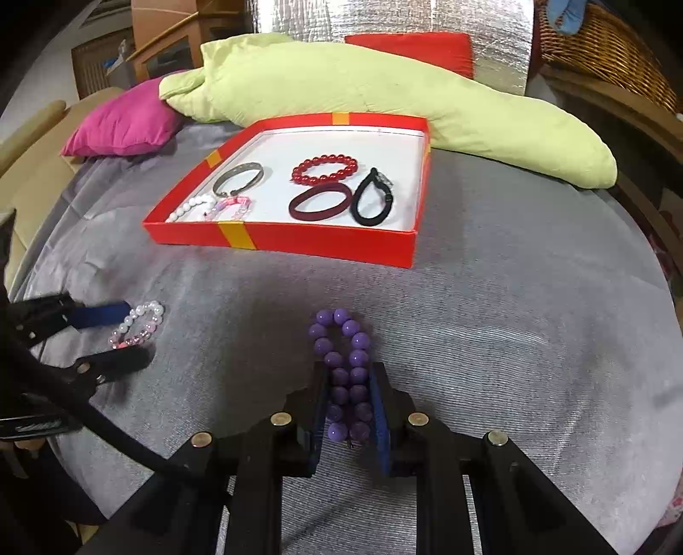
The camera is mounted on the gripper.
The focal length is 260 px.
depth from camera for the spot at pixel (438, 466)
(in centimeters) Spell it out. Five centimetres
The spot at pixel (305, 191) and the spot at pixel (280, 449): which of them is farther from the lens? The spot at pixel (305, 191)
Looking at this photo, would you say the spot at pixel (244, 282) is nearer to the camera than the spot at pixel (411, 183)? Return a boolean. True
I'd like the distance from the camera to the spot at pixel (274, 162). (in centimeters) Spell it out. Twenty-eight centimetres
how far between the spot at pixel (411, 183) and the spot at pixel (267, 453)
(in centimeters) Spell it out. Twenty-four centimetres
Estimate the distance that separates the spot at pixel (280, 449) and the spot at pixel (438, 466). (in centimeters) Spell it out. Four centimetres
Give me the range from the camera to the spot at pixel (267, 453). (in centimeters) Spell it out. Six centimetres
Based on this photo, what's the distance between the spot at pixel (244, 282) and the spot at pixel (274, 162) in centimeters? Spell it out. Nineteen centimetres
